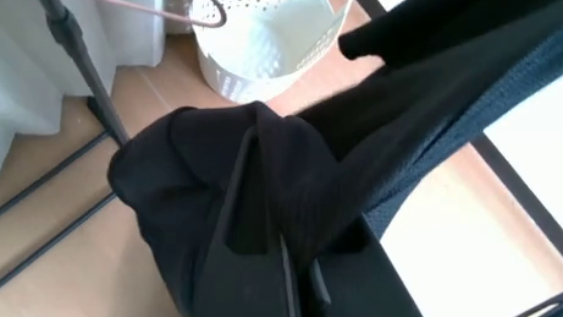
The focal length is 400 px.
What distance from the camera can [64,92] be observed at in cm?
114.8

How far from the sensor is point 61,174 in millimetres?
1174

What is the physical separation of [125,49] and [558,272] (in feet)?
5.545

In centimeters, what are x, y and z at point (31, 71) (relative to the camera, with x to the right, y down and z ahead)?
(-60.1, -20.8, 91.0)

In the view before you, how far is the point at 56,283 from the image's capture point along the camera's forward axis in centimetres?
112.3

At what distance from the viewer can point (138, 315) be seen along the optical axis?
46.04 inches

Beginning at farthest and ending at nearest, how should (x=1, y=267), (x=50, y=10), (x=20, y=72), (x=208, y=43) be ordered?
(x=208, y=43)
(x=1, y=267)
(x=20, y=72)
(x=50, y=10)

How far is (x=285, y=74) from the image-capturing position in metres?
1.427

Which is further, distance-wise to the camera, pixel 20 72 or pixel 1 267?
pixel 1 267

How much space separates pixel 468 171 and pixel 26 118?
1.473 meters

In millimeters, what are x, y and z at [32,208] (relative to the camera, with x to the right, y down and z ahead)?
(-741, 150, 1135)

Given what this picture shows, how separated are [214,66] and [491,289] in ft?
3.988

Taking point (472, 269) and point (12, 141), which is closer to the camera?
point (12, 141)

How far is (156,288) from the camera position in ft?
3.921

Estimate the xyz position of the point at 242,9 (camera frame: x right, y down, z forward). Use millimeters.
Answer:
(-137, -516, 1371)

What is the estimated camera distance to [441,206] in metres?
1.493

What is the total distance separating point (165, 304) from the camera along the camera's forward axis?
1190 mm

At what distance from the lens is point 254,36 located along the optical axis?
4.702 ft

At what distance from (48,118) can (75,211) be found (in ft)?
0.963

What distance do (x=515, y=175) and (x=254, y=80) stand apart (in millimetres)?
1061

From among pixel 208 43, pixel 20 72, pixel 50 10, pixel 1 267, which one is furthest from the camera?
pixel 208 43

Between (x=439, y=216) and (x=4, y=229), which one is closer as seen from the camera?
(x=4, y=229)

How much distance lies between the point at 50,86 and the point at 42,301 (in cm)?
61.6
